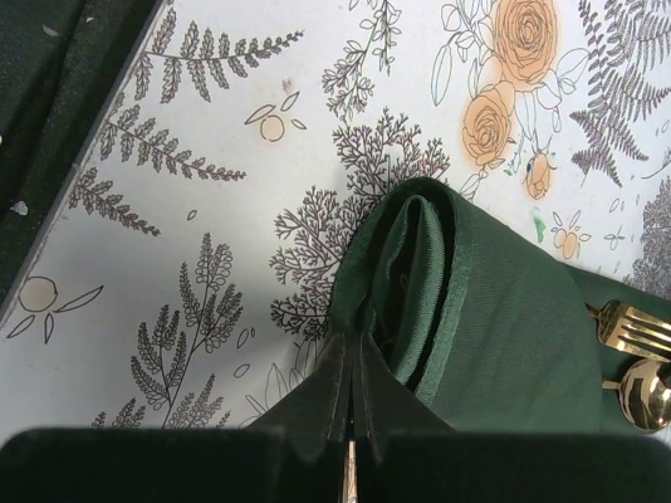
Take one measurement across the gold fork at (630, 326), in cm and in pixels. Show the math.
Actual span ≈ 2.3 cm
Edges: (621, 351), (638, 309)
Apparent span = √((638 − 621)² + (351 − 309)²) = 45 px
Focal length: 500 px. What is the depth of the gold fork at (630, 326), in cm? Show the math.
Distance = focal length × actual span ÷ apparent span = 500 × 2.3 ÷ 45 = 25.6 cm
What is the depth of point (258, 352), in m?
0.151
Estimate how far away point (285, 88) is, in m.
0.139
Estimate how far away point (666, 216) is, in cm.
28.9
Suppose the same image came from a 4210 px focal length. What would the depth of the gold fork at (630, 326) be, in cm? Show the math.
Distance = focal length × actual span ÷ apparent span = 4210 × 2.3 ÷ 45 = 215.2 cm
